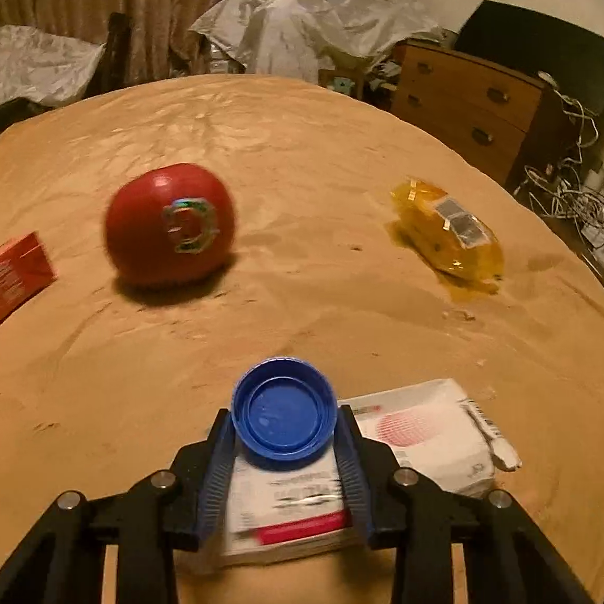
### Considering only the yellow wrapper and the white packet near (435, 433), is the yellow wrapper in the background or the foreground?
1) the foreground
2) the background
2

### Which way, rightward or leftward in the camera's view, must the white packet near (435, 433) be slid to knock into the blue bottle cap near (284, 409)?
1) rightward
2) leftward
2

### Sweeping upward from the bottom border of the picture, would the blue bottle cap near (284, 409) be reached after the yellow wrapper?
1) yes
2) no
2

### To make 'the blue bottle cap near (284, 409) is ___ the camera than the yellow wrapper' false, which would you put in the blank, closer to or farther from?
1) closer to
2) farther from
2

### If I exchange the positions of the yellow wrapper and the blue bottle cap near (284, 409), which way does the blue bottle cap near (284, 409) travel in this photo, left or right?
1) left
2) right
2

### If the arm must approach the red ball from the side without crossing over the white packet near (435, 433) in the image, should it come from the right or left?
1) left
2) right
1

